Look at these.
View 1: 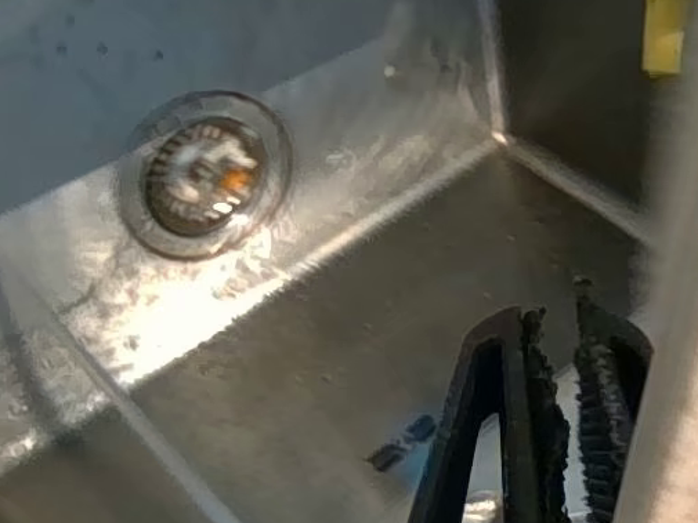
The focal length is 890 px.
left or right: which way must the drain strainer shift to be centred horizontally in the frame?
Right.
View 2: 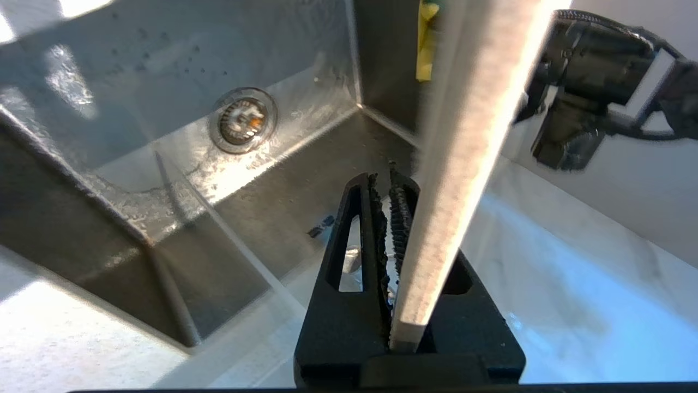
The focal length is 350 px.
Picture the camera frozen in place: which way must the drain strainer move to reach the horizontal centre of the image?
Right.
